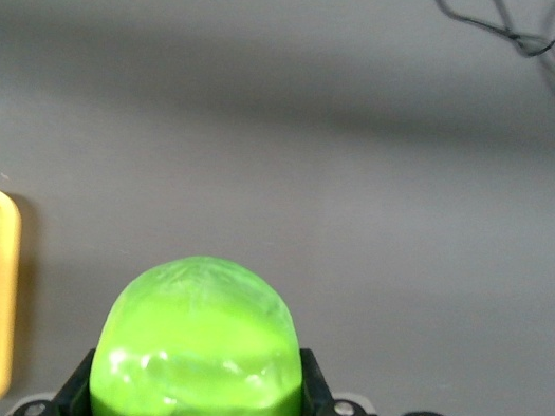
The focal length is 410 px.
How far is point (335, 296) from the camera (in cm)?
52.4
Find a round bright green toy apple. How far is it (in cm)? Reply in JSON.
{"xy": [197, 371], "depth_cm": 11.4}
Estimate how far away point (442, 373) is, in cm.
53.8
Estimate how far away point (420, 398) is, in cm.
54.1
